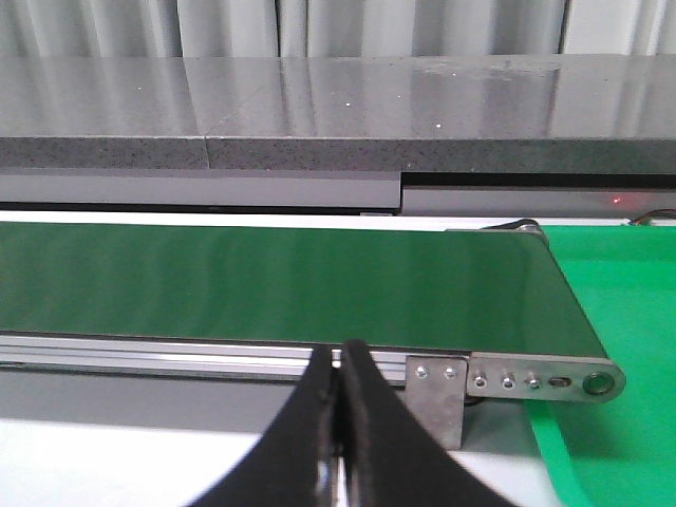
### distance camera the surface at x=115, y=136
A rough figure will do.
591mm.

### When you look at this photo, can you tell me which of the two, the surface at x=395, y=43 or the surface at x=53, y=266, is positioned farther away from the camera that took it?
The surface at x=395, y=43.

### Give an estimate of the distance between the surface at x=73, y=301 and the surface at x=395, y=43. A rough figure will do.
992mm.

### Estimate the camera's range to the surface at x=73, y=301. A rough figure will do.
342mm.

